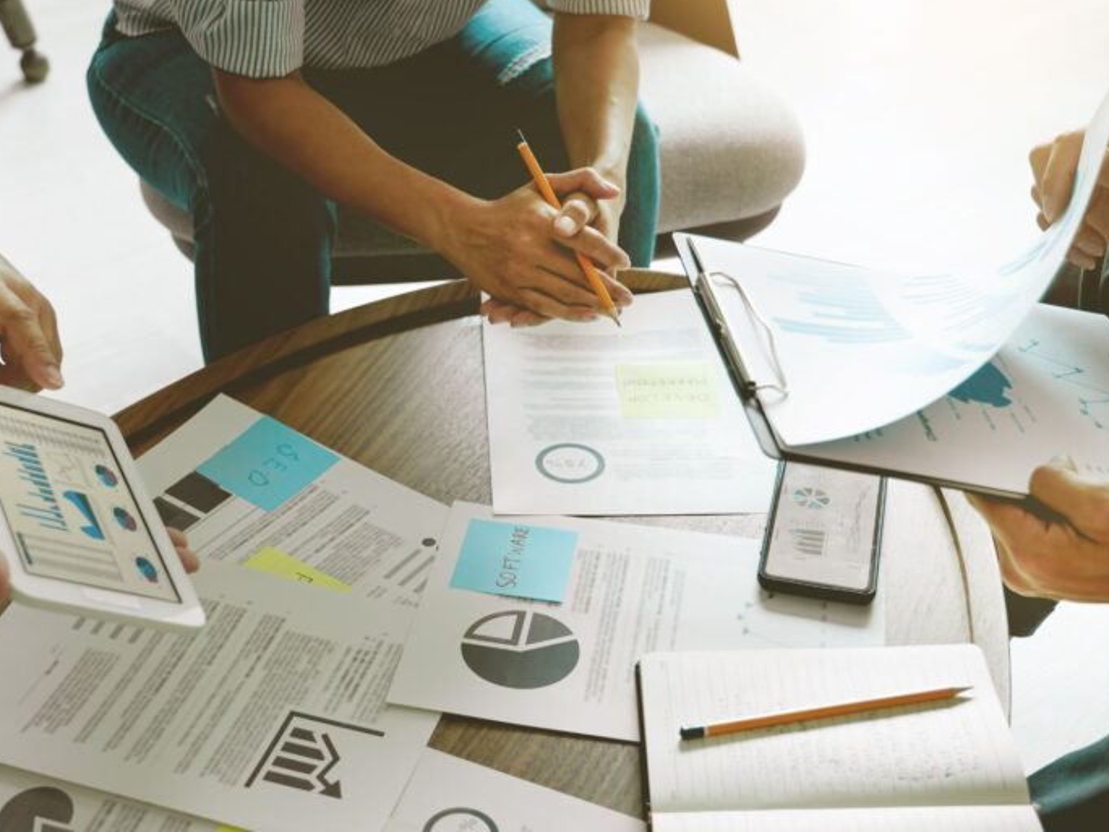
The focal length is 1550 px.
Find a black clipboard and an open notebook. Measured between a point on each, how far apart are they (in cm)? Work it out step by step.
Black clipboard: pixel (772, 359), depth ≈ 96.3 cm
Open notebook: pixel (829, 751), depth ≈ 87.9 cm
Difference across the image ≈ 22.3 cm
Depth difference = 96.3 − 87.9 = 8.4 cm
Total distance = √(difference across the image² + depth difference²) = √(22.3² + 8.4²) = 23.8 cm
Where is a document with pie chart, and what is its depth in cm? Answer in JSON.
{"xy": [600, 626], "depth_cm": 96.1}
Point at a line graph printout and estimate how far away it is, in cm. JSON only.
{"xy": [1053, 422], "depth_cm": 95.3}
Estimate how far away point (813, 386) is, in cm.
94.2
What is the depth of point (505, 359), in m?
1.191
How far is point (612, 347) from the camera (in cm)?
120.3
